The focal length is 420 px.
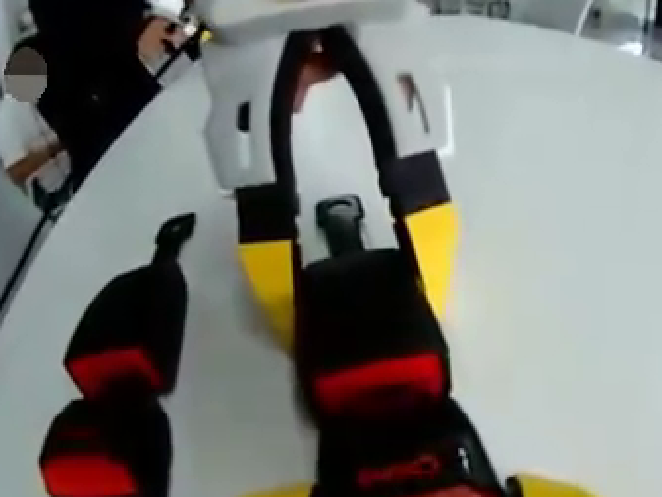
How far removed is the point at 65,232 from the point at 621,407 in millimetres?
420

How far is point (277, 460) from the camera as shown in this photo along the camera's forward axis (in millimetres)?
133

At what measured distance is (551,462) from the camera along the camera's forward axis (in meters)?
0.112

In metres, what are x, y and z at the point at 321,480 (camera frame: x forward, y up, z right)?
(0.105, -0.065, -0.005)

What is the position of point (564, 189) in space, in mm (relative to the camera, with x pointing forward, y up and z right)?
(251, 45, 158)

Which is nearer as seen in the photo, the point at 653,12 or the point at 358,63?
the point at 358,63

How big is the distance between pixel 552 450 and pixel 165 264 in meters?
0.195

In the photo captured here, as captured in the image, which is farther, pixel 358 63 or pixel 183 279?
pixel 183 279

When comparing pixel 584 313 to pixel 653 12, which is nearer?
pixel 584 313

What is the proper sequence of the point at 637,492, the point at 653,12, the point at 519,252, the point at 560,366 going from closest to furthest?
the point at 637,492 → the point at 560,366 → the point at 519,252 → the point at 653,12

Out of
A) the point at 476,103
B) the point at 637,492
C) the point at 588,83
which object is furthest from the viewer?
the point at 588,83

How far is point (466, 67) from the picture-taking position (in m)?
0.570

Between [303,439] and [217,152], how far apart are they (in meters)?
0.112

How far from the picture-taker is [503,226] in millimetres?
224

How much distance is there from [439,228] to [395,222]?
17 millimetres

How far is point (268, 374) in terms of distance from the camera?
0.166 meters

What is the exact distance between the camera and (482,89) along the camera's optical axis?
0.461m

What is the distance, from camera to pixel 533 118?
1.200 ft

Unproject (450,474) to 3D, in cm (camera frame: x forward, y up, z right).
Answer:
(9.2, -5.8, 2.9)

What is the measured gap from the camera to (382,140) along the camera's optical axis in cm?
15.9

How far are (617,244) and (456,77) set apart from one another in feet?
1.298

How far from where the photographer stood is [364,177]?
0.296 metres

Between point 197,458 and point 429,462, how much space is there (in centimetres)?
9.1
